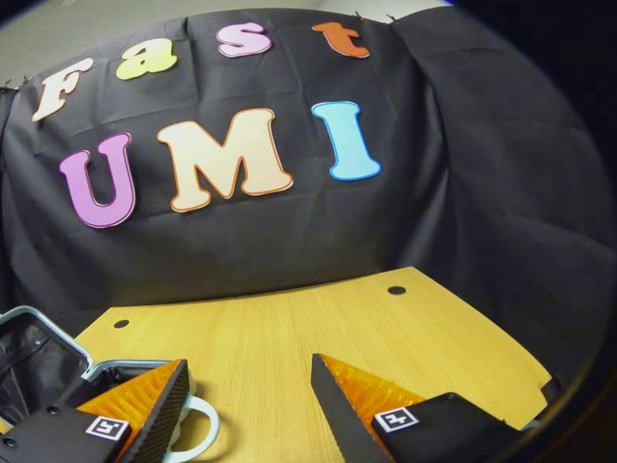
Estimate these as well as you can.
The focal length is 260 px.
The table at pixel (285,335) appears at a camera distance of 56.2 cm.
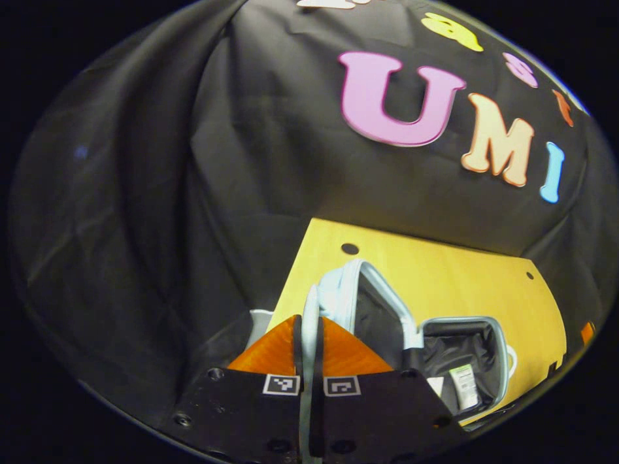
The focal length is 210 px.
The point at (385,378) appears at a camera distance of 5.9 cm.
